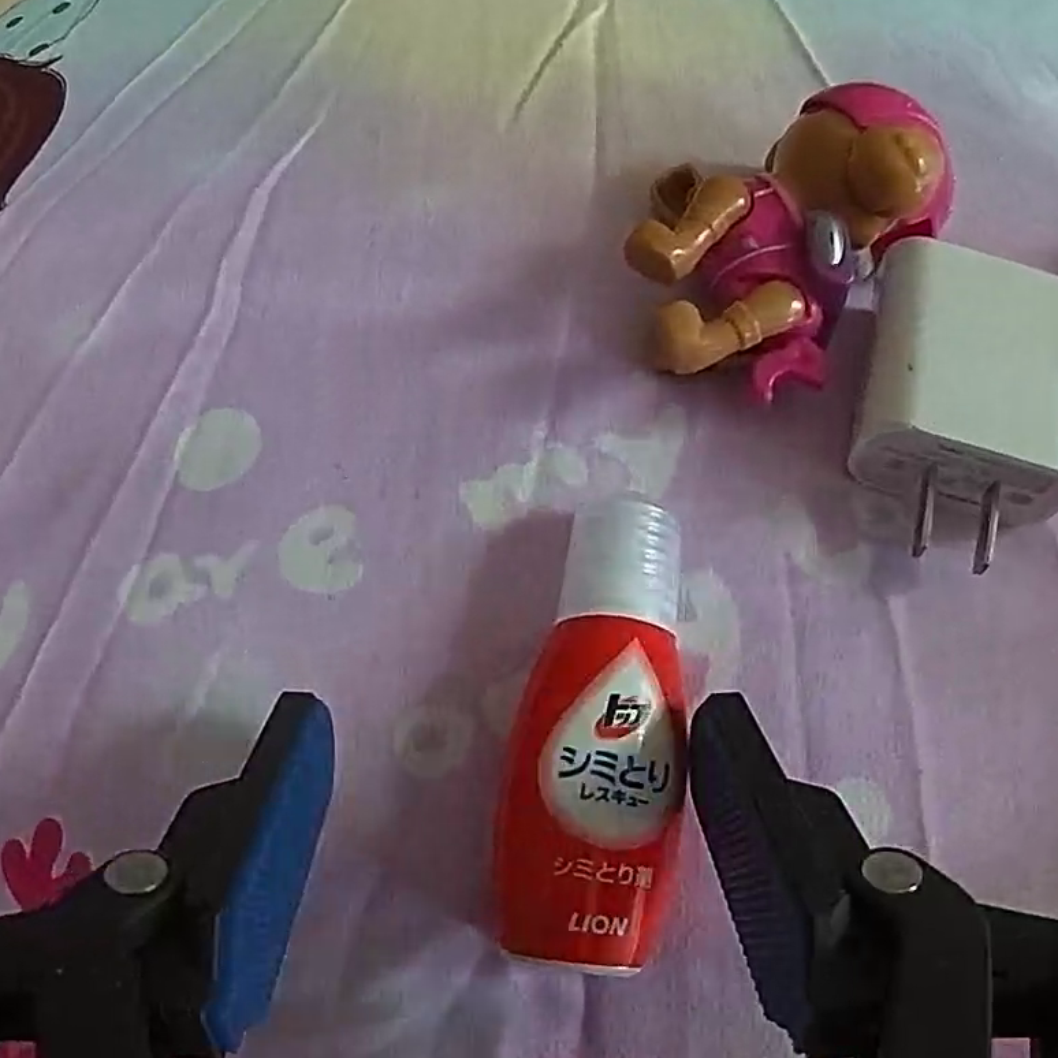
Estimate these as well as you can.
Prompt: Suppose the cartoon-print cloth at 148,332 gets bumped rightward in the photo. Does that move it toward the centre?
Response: yes

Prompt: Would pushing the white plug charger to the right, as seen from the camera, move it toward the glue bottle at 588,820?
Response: no

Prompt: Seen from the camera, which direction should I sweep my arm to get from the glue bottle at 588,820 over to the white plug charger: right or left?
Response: right

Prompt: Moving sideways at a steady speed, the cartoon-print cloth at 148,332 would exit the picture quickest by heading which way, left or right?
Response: left

